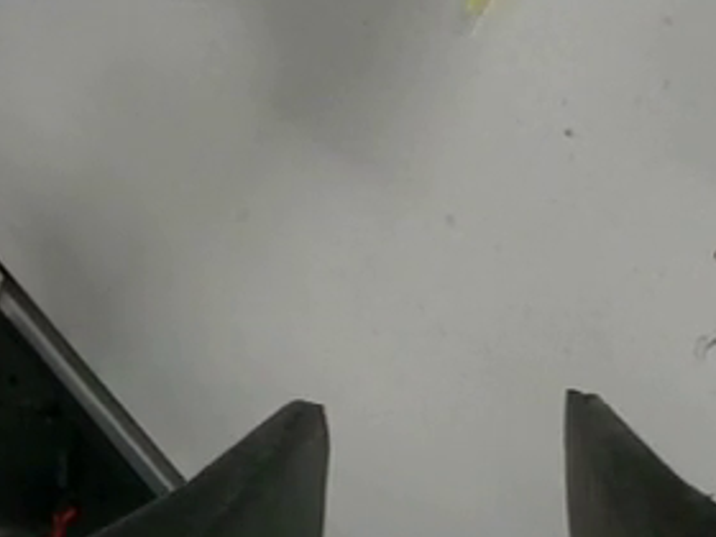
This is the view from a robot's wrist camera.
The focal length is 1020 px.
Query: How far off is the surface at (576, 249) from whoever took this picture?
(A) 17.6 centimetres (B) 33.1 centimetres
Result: (B) 33.1 centimetres
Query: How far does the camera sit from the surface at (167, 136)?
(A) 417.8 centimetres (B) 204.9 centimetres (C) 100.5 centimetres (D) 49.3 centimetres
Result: (D) 49.3 centimetres
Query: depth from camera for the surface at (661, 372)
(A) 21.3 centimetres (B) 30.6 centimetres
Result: (B) 30.6 centimetres
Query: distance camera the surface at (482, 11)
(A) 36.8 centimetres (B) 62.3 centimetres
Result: (A) 36.8 centimetres
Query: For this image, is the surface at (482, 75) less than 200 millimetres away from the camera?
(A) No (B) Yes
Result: (A) No
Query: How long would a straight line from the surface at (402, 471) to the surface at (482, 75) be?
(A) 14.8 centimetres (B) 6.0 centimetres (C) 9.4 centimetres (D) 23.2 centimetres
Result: (A) 14.8 centimetres
